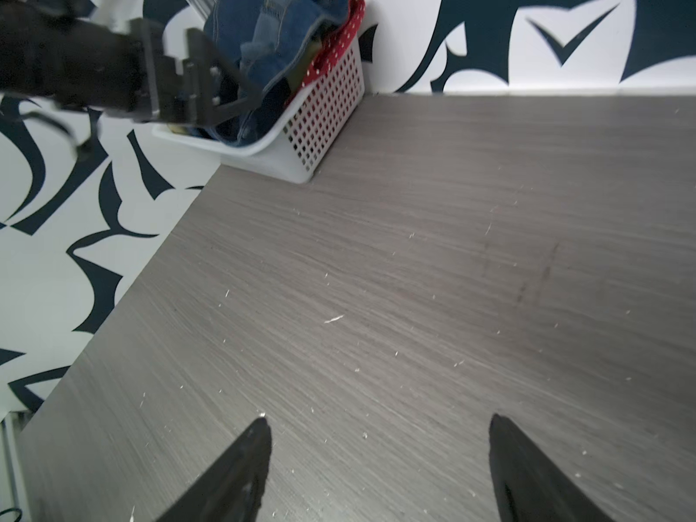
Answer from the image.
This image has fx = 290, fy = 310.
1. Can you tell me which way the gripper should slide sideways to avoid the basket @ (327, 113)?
right
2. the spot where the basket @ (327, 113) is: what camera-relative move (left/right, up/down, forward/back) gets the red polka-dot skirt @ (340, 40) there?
left 2.7 cm, then down 5.8 cm, then forward 5.7 cm
